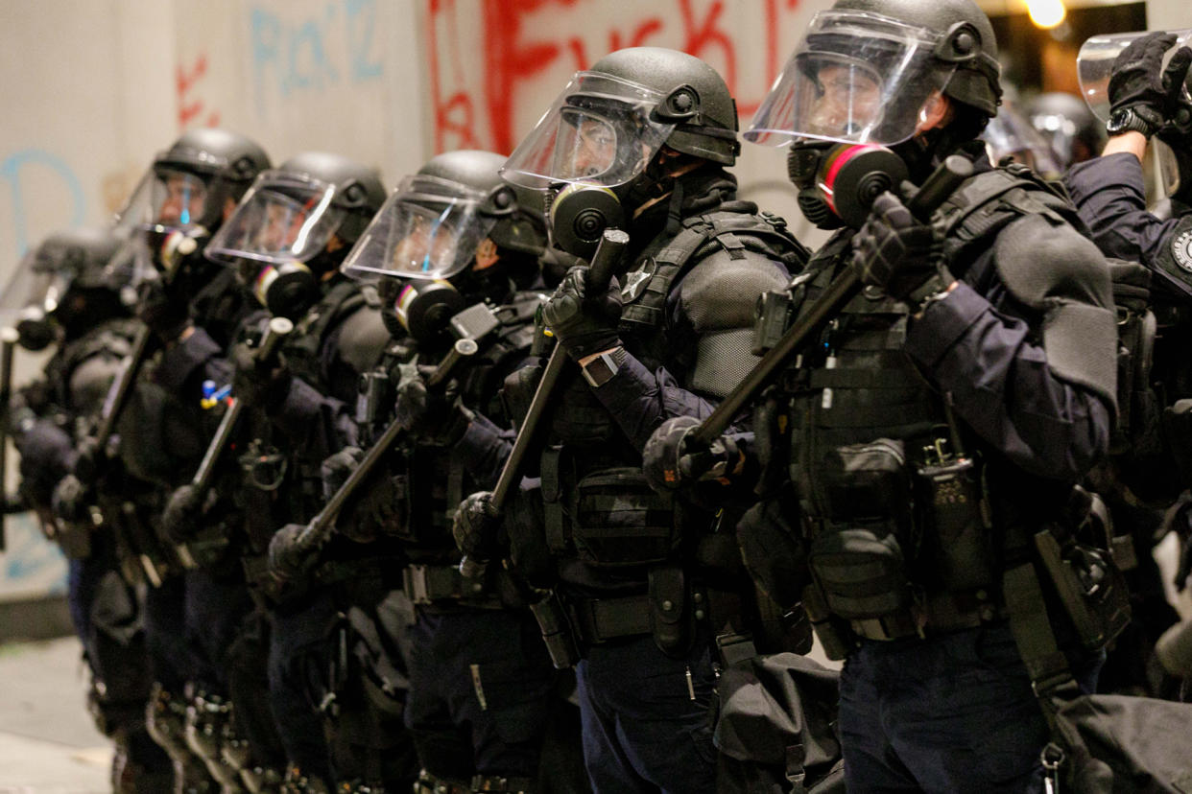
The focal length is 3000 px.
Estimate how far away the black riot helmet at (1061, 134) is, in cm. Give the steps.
Endpoints: (1043, 93), (1091, 158)
Actual size ≈ 30.3 cm
Size in pixels = sqrt((1091 - 1043)^2 + (158 - 93)^2) = 81 px
Depth = focal length * actual size / size in pixels = 3000 * 30.3 / 81 = 1122.2 cm
